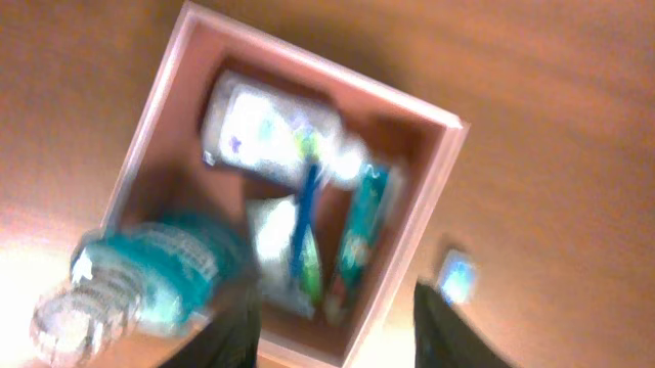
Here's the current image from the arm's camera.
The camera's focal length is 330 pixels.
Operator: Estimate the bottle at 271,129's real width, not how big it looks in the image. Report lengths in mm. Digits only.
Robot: 69
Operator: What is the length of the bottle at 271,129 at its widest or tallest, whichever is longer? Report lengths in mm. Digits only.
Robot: 130
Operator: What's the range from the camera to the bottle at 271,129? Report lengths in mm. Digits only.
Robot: 254
